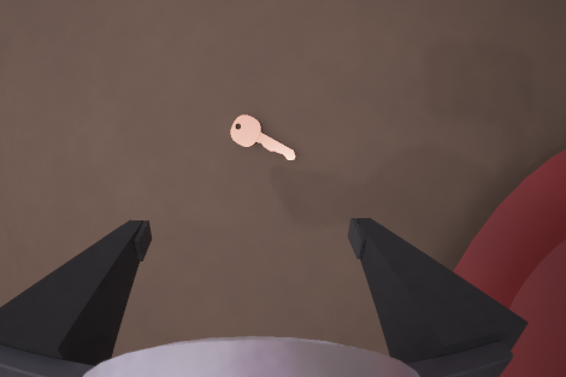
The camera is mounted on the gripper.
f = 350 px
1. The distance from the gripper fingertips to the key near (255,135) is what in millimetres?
About 100 millimeters.
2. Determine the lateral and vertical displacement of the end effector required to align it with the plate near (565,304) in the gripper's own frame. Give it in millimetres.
Right: 206 millimeters, down: 68 millimeters.
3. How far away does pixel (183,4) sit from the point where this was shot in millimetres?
About 233 millimeters.
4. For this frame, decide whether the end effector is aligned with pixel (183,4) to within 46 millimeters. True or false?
False.
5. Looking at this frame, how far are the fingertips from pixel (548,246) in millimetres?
About 186 millimeters.
